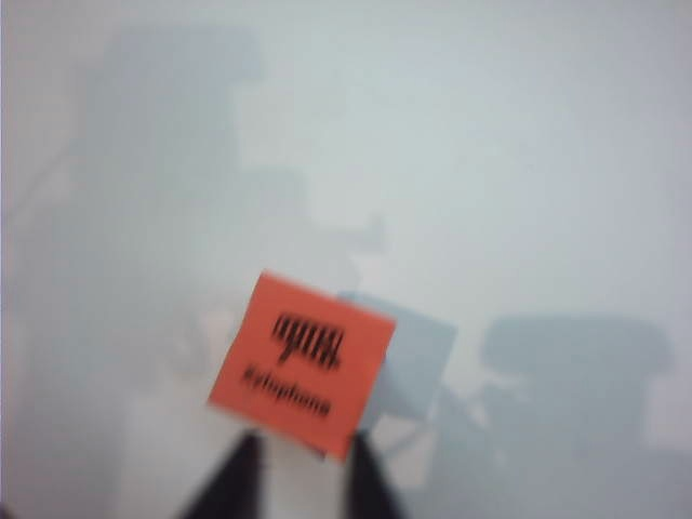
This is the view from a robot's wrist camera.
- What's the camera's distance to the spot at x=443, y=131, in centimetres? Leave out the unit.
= 27.3
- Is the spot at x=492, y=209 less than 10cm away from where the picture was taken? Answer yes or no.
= No.
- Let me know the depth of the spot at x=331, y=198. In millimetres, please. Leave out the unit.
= 274
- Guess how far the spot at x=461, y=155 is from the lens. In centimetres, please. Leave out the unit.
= 27.0
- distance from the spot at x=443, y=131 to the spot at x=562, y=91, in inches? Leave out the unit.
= 2.6
